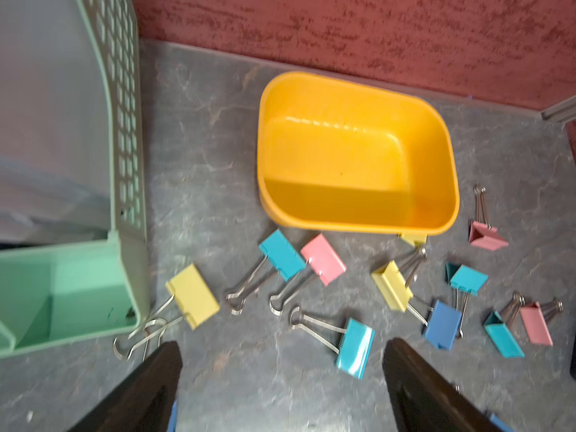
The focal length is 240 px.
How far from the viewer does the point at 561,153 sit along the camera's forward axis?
0.470 meters

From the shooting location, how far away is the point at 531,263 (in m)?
0.407

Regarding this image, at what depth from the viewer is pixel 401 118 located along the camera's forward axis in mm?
331

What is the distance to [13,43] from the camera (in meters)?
0.144

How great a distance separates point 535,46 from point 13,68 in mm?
606

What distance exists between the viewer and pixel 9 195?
5.70 inches

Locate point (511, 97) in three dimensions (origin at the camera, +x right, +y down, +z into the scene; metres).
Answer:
(0.424, -0.212, 0.468)

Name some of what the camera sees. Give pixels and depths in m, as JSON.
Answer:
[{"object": "teal clip", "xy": [354, 349], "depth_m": 0.273}]

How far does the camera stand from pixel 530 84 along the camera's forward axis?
439 mm

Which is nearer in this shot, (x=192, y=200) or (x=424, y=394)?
(x=424, y=394)

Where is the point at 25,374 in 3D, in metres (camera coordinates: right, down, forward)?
(-0.224, 0.126, 0.201)

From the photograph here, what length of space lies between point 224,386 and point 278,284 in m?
0.109

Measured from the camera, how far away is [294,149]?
308mm

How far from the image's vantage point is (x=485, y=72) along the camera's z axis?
1.340 ft

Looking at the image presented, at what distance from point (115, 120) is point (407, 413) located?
0.818ft

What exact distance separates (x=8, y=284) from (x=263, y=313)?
209 millimetres

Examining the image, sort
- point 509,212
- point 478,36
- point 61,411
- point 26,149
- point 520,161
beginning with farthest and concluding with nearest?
point 520,161
point 509,212
point 478,36
point 61,411
point 26,149

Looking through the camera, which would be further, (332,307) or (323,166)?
(323,166)
